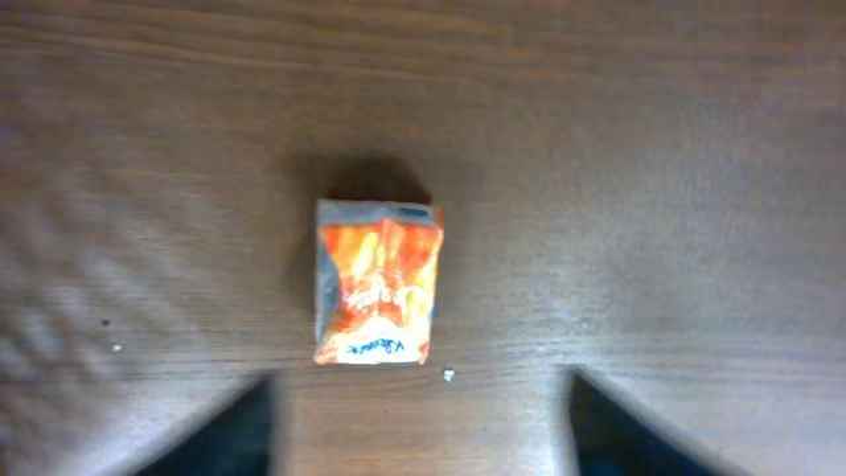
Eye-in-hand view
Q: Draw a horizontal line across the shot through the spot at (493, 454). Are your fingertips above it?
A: yes
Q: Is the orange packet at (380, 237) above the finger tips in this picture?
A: yes
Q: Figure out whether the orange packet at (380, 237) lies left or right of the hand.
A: left
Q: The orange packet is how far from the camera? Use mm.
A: 168
